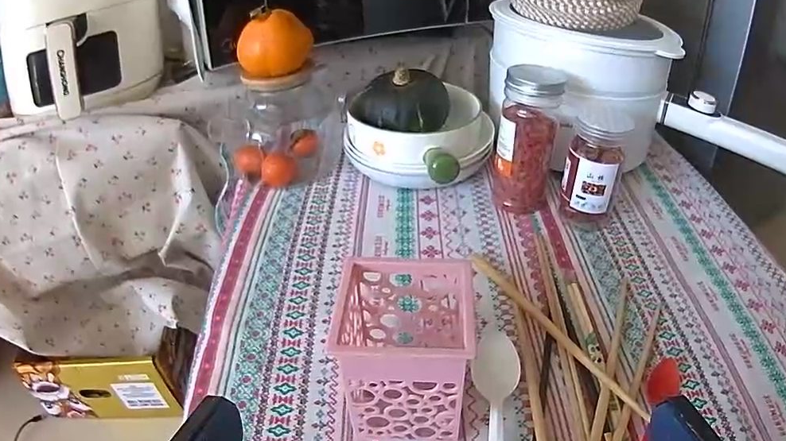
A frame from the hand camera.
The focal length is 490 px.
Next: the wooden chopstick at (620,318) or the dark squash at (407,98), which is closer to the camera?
wooden chopstick

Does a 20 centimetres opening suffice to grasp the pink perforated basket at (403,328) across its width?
Yes.

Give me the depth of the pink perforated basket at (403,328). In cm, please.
34

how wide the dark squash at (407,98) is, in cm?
10

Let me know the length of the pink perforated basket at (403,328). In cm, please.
12

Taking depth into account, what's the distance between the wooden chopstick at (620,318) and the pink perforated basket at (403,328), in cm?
19

